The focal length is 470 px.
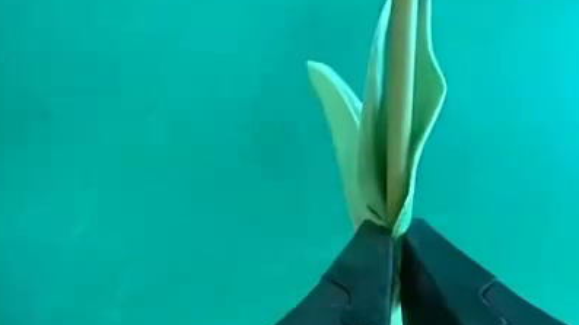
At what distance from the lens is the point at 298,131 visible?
17.6 centimetres

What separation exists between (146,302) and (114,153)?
5.9 cm

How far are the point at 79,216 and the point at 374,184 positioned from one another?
0.431ft

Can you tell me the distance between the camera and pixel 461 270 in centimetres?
7.4

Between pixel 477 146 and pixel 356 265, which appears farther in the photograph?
pixel 477 146

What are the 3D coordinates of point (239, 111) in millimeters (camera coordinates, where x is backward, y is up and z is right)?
(-175, 19, -18)

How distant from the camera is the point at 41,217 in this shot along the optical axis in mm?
185

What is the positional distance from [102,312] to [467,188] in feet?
0.491

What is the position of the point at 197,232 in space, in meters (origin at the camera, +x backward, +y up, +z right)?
(-0.184, -0.026, -0.034)

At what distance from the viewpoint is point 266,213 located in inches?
7.16

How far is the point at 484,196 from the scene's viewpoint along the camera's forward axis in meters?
0.178

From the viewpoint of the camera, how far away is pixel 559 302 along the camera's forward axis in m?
0.186

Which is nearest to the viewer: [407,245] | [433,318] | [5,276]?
[433,318]

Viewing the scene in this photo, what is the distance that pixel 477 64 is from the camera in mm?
169

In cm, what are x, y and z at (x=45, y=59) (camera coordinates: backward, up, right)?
(-17.4, 3.7, -8.5)

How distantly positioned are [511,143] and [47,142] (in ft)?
0.565

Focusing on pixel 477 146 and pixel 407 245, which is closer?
pixel 407 245

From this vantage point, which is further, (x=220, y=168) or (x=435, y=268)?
(x=220, y=168)

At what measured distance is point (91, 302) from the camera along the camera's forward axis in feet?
0.626

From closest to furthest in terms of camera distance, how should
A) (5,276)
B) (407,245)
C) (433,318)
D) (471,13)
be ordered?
(433,318) → (407,245) → (471,13) → (5,276)

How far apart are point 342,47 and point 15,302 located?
15.8 centimetres

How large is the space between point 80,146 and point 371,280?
0.463 feet

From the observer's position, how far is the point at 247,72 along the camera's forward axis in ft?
0.565
